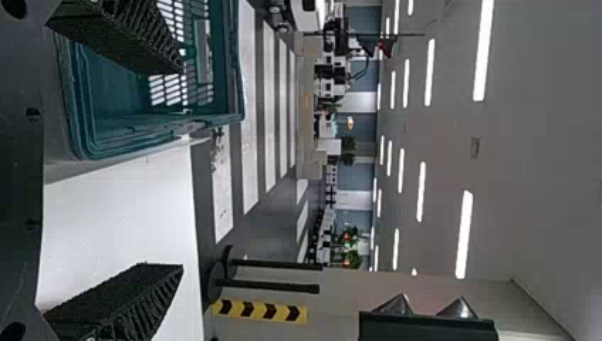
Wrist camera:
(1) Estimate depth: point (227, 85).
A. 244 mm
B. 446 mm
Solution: B.
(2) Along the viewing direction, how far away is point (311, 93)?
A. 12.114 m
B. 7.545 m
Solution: B.
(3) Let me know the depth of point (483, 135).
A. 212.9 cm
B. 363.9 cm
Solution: B.
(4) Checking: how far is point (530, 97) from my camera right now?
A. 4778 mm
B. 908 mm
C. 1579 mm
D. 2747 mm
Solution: D.
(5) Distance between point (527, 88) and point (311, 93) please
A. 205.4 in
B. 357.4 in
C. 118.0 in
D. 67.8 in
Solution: A.
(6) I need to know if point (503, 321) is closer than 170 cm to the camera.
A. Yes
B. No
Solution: B.
